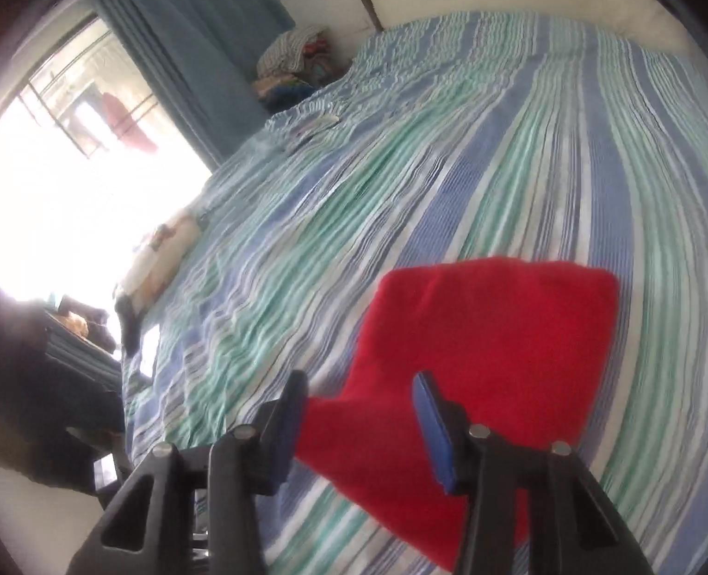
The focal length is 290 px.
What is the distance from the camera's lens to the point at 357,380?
0.218 metres

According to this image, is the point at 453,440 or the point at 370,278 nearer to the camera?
the point at 453,440

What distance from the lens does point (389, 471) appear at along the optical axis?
0.517ft

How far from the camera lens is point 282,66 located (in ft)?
4.744

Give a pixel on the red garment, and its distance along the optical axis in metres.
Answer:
[488, 356], 0.192 metres

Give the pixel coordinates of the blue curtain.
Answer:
[191,56]

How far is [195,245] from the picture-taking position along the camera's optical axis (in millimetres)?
639

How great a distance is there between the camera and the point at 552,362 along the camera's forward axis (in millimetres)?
167

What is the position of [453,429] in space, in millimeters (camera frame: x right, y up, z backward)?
(30, -42, -74)

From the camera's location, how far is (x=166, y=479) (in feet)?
0.161

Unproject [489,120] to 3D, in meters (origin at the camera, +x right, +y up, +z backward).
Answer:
(0.247, 0.313, -0.418)

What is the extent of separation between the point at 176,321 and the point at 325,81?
1941 millimetres

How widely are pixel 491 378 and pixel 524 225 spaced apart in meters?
0.176

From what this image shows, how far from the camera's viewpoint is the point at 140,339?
1.768 ft

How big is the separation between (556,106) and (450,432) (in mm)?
640

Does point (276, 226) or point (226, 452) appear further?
point (276, 226)

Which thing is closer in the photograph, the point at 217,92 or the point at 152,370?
the point at 152,370

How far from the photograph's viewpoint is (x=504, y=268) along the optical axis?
0.740 ft

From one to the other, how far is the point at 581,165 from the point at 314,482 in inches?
18.90
